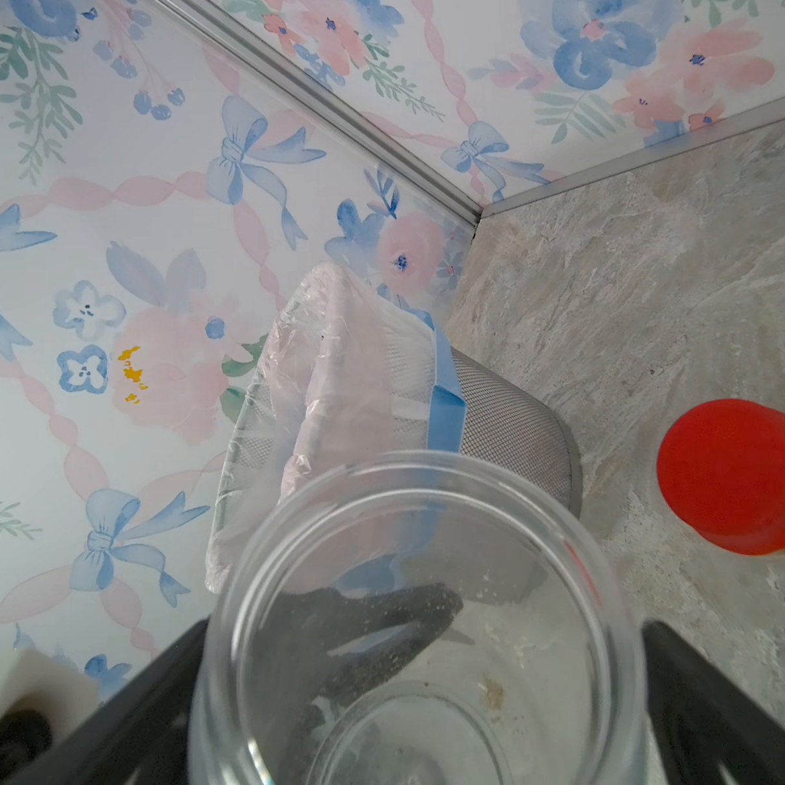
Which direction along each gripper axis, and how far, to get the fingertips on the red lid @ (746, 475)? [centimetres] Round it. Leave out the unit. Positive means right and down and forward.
15, 4, 11
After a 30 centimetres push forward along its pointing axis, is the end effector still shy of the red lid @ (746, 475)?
No
